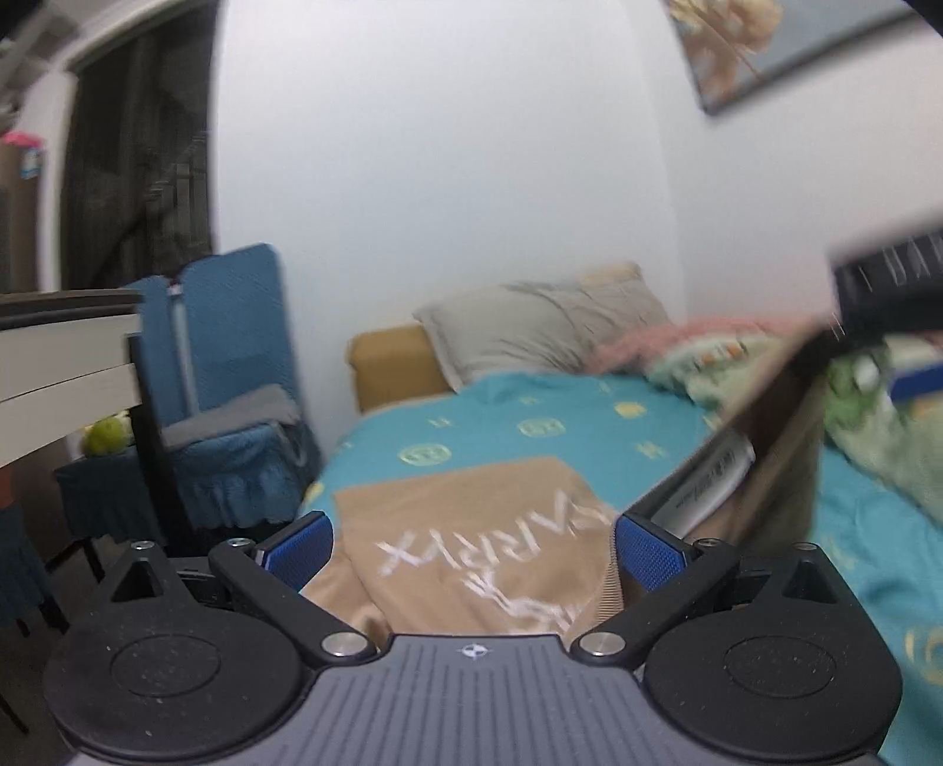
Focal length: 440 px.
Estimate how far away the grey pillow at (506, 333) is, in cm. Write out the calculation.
Actual size ≈ 37.2 cm
Opposite edges: (432, 345), (572, 323)
Size in pixels = √((572 − 432)² + (345 − 323)²) = 142 px
Distance = focal length × actual size ÷ size in pixels = 440 × 37.2 ÷ 142 = 115.3 cm
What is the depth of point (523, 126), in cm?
120.8
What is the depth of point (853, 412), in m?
0.43
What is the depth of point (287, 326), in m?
1.25
